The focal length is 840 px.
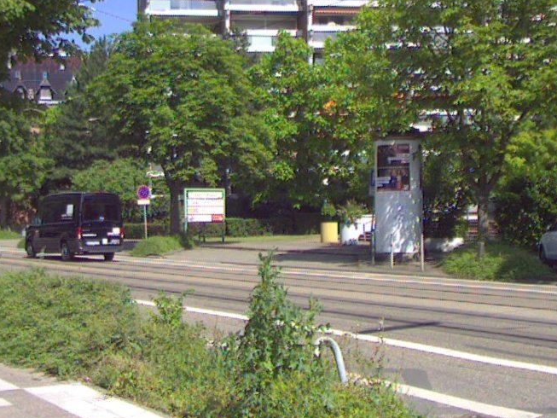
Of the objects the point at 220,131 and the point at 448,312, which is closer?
the point at 448,312

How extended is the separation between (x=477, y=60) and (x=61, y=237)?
52.5 feet

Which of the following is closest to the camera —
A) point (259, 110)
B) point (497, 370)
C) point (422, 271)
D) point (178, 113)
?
point (497, 370)

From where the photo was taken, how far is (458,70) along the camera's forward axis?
28.9m

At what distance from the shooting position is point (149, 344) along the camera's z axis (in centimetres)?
858

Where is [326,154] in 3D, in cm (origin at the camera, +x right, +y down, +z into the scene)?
(286, -327, 5395)

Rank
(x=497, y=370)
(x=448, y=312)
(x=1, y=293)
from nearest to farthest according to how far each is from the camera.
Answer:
(x=497, y=370)
(x=1, y=293)
(x=448, y=312)

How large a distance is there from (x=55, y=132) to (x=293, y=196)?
2196 centimetres

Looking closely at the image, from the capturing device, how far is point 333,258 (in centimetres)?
2776

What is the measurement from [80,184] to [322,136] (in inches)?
869

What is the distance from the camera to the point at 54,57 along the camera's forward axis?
546 inches

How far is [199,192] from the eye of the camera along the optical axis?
60.0 metres

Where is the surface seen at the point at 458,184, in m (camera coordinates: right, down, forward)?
(6.82, -0.87, 33.26)

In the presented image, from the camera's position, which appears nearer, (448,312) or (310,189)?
(448,312)

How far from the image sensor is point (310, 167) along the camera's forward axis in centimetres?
5096

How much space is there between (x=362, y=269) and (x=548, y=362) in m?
13.8

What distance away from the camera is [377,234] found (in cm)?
2810

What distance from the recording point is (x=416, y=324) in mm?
11727

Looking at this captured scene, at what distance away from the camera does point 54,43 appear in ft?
45.6

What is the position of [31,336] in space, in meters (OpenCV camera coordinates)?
(-2.73, 1.35, 8.99)

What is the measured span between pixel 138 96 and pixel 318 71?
1282 cm

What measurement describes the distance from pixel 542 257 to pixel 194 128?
62.8 ft

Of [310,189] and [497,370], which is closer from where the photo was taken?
[497,370]
